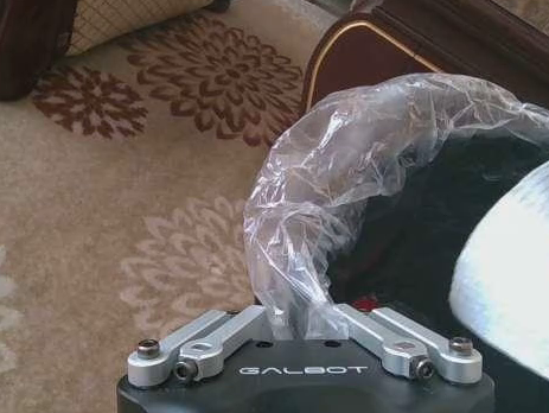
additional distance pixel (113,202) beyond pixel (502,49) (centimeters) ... 19.6
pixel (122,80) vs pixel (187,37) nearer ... pixel (122,80)
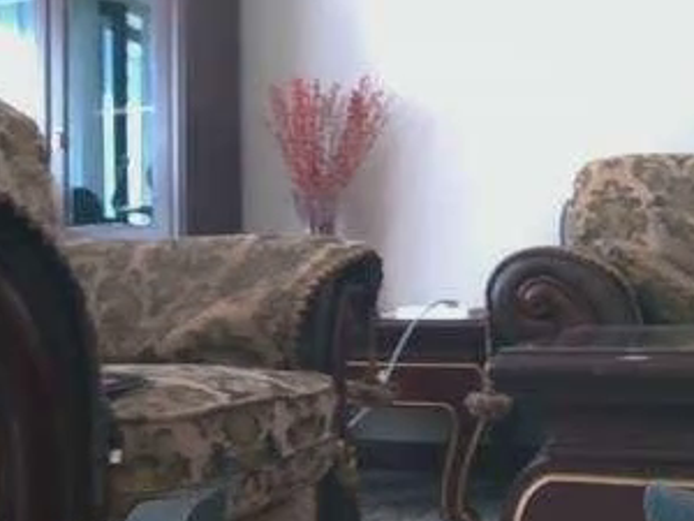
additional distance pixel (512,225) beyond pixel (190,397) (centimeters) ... 179.9
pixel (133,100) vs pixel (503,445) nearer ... pixel (503,445)
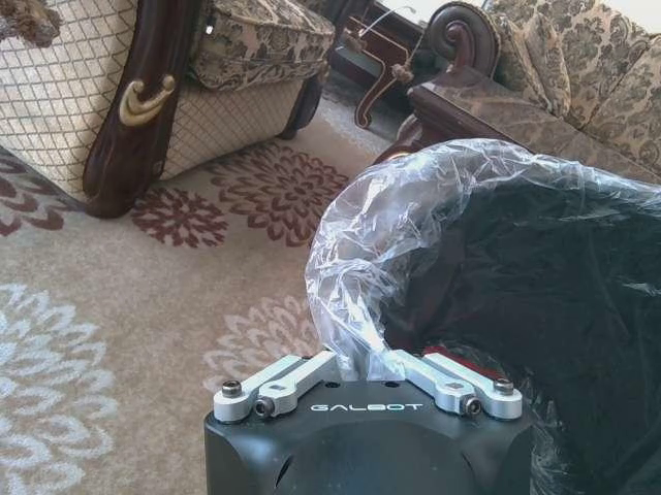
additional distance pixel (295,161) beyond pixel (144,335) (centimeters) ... 72.0
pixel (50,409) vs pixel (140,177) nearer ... pixel (50,409)
